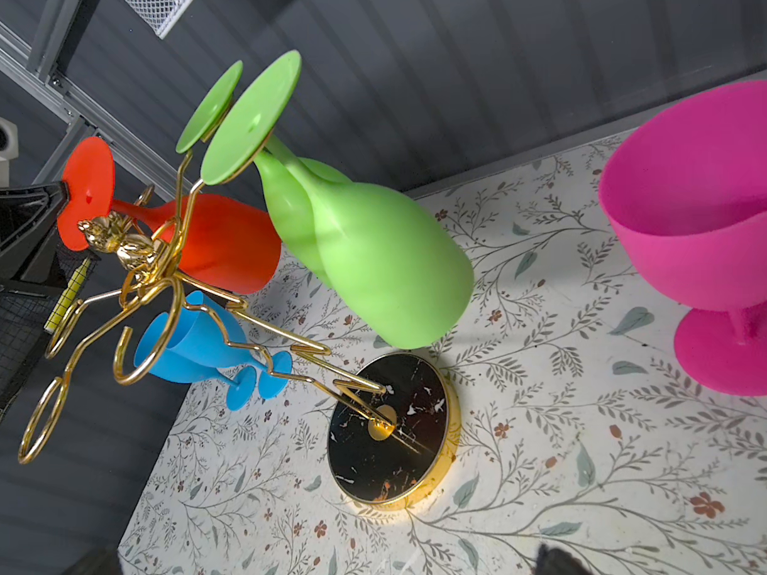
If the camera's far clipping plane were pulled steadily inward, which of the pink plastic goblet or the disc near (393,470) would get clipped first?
the disc
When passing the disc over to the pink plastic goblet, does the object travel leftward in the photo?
no
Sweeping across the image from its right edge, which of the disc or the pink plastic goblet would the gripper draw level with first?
the pink plastic goblet
